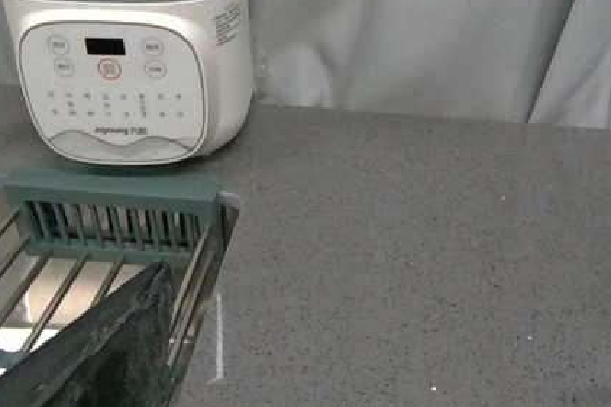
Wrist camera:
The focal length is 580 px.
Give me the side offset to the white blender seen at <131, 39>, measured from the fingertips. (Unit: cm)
Lining my fingers up with the white blender seen at <131, 39> takes a sideways move of 19.0 cm left.
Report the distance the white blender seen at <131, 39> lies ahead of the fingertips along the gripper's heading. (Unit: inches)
The along-axis distance from the fingertips to the white blender seen at <131, 39> works out to 15.0 in.
